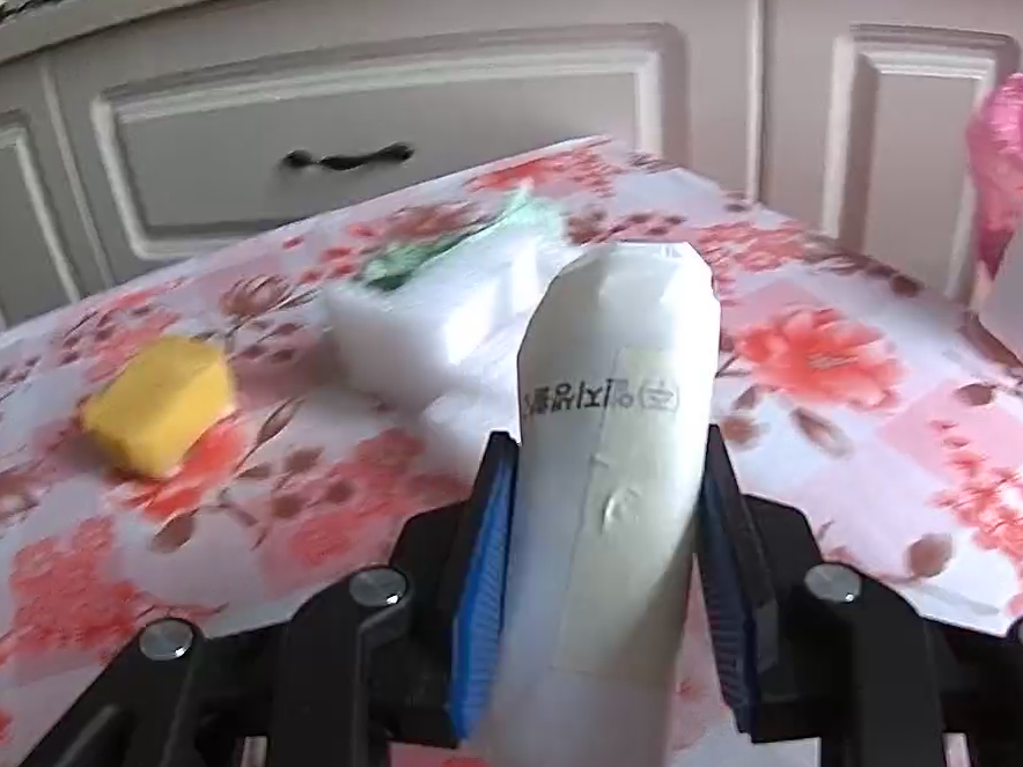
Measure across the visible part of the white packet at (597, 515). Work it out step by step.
Real size ≈ 2.7 cm
Opposite edges: (514, 501), (693, 533)
Size in the image = sqrt((693 - 514)^2 + (533 - 501)^2) = 182 px
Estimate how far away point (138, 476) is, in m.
0.25
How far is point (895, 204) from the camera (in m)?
0.60
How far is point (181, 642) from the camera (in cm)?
6.1
